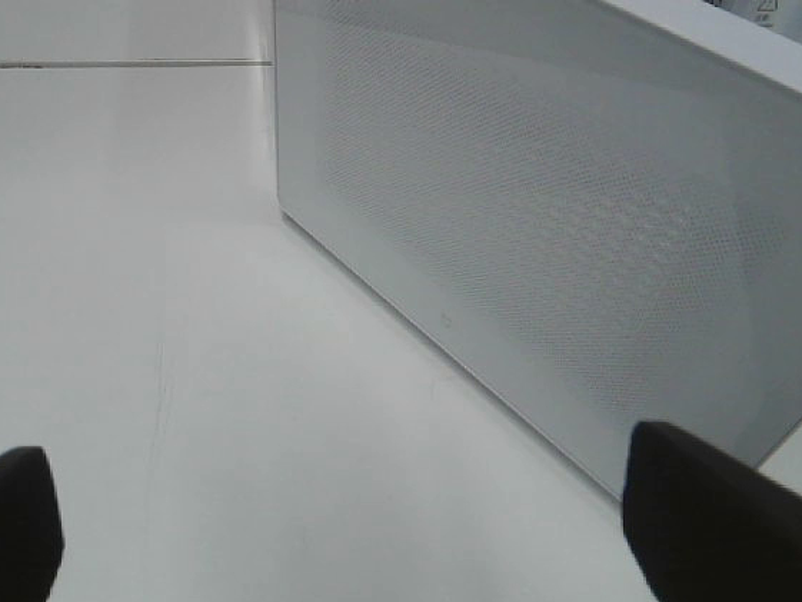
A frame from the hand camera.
the microwave at <535, 215> horizontal offset from tool tip:
Right 9.4 cm.
